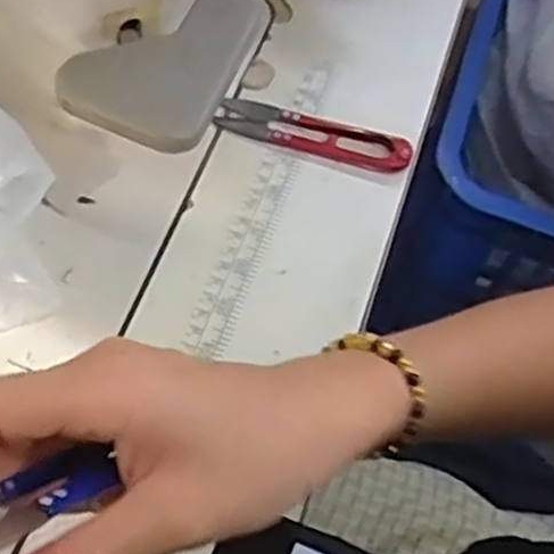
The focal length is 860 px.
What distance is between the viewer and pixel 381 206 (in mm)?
469

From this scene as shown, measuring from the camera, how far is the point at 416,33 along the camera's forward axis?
56.5cm

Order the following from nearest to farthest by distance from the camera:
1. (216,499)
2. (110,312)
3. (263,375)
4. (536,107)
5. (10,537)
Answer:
(10,537) < (216,499) < (263,375) < (110,312) < (536,107)

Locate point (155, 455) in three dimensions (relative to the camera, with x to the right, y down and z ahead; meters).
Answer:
(-0.034, 0.050, 0.244)

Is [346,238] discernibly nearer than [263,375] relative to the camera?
No

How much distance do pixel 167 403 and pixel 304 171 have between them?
25.2 cm

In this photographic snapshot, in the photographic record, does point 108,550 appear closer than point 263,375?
Yes

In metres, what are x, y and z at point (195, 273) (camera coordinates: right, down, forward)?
(-0.042, -0.002, 0.443)

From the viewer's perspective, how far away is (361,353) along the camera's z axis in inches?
12.51

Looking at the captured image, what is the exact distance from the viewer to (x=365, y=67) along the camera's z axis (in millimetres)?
528

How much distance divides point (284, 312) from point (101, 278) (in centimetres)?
9.5

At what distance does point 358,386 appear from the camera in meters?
0.302

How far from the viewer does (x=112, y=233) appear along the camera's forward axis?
17.68 inches

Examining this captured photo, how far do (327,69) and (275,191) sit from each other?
0.095 m

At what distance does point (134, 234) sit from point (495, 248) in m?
0.302

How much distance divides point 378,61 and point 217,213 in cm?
16.2

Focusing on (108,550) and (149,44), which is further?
(149,44)

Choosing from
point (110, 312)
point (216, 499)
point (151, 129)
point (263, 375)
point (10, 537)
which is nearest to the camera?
point (10, 537)

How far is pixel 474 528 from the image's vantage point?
1.898 ft

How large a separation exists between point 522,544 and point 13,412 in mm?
436

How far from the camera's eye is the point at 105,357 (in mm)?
254

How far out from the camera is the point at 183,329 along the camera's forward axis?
427 millimetres

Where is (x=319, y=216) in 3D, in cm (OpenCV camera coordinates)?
(2.3, -3.3, 46.3)
